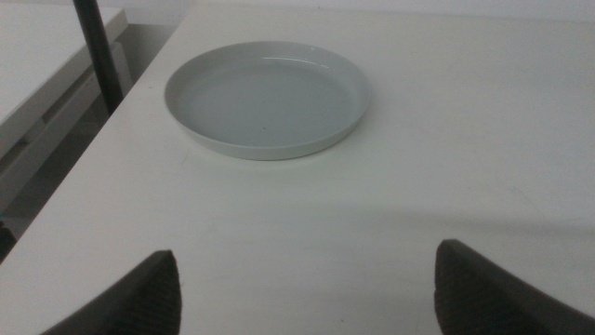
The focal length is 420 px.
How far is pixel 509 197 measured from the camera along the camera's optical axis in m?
0.30

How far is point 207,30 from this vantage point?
1.745 feet

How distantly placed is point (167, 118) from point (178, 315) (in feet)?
0.95

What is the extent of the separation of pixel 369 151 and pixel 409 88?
0.11 meters

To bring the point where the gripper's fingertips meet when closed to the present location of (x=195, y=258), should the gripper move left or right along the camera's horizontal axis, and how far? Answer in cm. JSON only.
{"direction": "left", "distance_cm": 6.9}

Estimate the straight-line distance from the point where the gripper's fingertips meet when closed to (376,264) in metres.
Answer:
0.15

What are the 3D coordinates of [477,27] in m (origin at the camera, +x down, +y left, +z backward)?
(-0.181, -0.224, -0.539)

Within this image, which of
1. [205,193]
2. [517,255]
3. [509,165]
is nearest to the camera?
[517,255]

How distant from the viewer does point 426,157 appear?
1.102 ft

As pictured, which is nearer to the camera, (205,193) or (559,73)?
(205,193)

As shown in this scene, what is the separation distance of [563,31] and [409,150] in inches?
13.48

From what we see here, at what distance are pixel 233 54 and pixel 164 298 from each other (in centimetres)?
37.6

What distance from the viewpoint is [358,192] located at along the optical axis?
306mm

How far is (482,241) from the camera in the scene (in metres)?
0.27

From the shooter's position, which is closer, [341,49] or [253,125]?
[253,125]

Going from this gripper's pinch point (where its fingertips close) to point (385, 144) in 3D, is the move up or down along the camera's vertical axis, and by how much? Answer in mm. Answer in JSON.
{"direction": "up", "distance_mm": 49}

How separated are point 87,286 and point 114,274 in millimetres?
15

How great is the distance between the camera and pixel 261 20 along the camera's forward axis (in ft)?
1.83

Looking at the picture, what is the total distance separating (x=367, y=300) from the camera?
9.37 inches

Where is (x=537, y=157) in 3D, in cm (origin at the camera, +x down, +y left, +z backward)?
(-0.9, -18.6, -33.4)

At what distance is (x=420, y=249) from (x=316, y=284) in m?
0.07

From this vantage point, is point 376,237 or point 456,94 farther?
point 456,94

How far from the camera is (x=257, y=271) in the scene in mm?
253

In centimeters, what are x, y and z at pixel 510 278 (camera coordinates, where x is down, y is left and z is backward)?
(2.4, -4.6, -9.3)

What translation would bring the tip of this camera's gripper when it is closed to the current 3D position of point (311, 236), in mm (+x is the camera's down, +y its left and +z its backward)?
(15, -3, -155)

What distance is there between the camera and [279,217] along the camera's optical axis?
0.29 m

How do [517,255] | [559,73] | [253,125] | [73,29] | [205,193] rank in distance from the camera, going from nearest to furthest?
1. [517,255]
2. [205,193]
3. [253,125]
4. [559,73]
5. [73,29]
